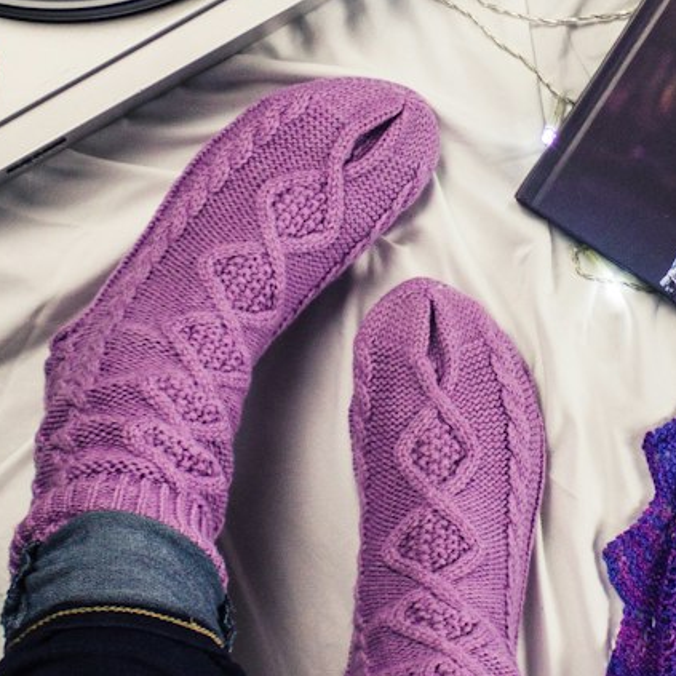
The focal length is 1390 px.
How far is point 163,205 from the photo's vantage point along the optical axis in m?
0.86

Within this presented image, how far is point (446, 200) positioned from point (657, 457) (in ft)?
0.69

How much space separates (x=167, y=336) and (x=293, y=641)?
20cm

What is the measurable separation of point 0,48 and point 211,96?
0.15 meters

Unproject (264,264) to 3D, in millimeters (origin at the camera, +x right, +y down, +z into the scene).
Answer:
(-44, -44, 853)

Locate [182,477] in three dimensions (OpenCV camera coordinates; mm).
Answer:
(-88, 80, 805)

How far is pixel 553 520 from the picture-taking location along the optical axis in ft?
2.75

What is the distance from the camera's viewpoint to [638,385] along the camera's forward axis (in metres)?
0.83

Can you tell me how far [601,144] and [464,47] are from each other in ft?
0.37

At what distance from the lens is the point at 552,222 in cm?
83

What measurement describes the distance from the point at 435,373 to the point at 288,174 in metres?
0.15

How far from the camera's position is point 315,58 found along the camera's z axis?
0.88 metres

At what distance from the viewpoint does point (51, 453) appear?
81cm

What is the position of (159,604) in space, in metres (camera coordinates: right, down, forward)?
(-0.09, 0.14, 0.75)

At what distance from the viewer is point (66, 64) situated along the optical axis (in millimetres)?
776

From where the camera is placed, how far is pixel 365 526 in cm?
84

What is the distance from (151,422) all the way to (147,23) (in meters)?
0.22

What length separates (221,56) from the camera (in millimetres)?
822
